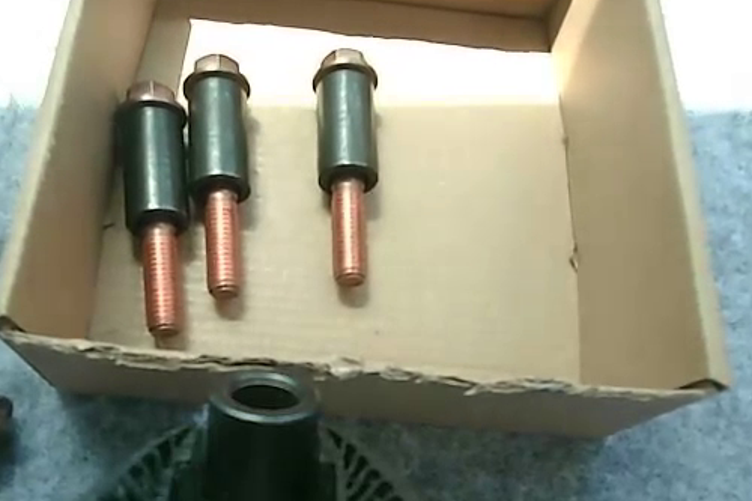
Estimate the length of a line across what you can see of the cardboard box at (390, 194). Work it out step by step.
True size ~ 15.3 cm
Opposite edges: (21, 194), (695, 194)
Apparent size = 695 - 21 = 674 px
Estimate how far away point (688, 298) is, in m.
0.153
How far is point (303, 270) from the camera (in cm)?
20.0
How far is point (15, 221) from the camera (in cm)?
14.2
